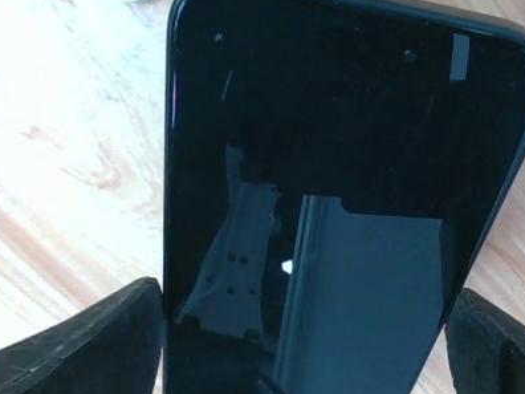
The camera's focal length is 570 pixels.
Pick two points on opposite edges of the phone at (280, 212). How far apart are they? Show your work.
Physical size ≈ 7.0 cm
Edge pixels: (164, 187), (475, 256)
Apparent size = √((475 − 164)² + (256 − 187)²) = 319 px
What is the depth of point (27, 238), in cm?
20.0
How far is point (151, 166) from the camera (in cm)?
19.1
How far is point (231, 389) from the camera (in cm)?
16.5
